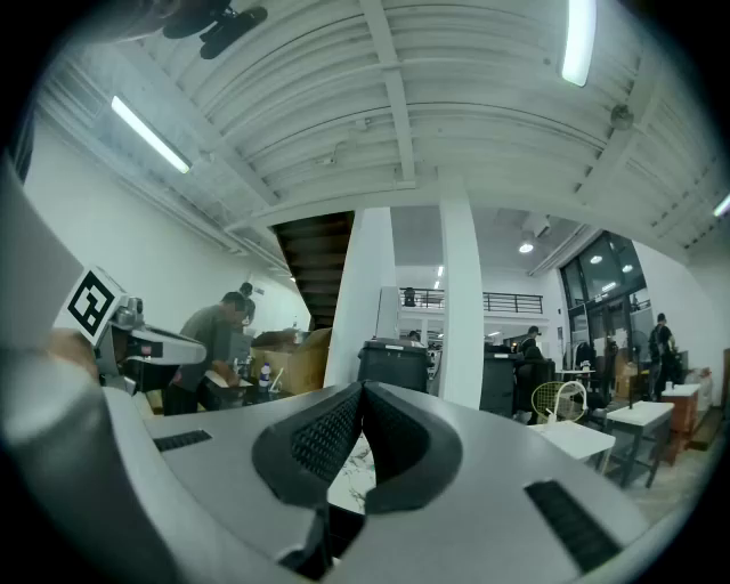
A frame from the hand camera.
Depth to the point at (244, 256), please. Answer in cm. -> That's 298.8 cm.
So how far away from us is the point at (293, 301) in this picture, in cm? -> Maybe 439.5 cm.
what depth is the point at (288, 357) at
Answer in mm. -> Approximately 1116 mm.
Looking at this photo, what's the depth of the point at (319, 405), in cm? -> Around 8.0 cm.
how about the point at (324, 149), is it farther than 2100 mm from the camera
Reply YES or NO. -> NO
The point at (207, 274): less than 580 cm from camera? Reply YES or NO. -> YES
